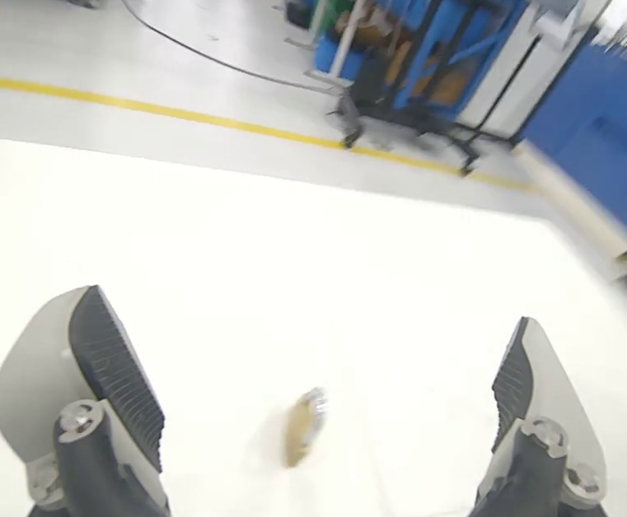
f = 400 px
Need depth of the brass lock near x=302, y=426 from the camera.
26.8 centimeters

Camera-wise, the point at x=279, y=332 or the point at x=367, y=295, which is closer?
the point at x=279, y=332

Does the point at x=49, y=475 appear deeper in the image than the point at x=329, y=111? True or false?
false

